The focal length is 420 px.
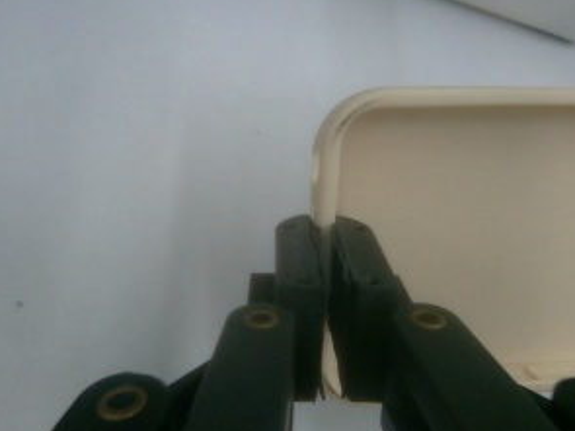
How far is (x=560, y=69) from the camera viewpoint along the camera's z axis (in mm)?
282

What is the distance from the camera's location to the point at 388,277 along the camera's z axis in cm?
8.0

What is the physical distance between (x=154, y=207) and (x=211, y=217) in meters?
0.022

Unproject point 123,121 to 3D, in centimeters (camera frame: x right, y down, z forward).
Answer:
(-6.7, -3.8, 17.3)

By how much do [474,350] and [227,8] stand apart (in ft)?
0.652

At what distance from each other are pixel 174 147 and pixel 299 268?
0.366ft

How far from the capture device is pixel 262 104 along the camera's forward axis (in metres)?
0.196

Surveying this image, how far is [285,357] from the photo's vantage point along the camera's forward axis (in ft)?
0.204

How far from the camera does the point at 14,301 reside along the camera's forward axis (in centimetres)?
14.0

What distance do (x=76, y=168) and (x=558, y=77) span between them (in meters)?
0.292

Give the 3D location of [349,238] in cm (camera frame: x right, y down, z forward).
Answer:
(1.4, 0.5, 9.6)

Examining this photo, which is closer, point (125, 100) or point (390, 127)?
point (390, 127)

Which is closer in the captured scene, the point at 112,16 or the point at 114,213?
the point at 114,213

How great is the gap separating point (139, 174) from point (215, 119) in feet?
0.137

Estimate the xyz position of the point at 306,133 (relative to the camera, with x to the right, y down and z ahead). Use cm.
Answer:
(0.9, -3.8, 19.9)

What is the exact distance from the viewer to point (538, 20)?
0.269m

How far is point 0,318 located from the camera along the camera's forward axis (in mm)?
137

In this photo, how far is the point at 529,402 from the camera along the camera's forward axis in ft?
0.175

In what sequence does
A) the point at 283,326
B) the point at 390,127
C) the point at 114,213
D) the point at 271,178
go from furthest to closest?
the point at 271,178 > the point at 114,213 > the point at 390,127 > the point at 283,326

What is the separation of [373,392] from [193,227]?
0.106 m

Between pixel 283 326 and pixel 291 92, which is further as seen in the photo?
pixel 291 92

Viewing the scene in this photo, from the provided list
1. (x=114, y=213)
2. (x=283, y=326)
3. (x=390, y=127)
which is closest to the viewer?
(x=283, y=326)

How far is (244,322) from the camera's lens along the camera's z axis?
0.071 metres
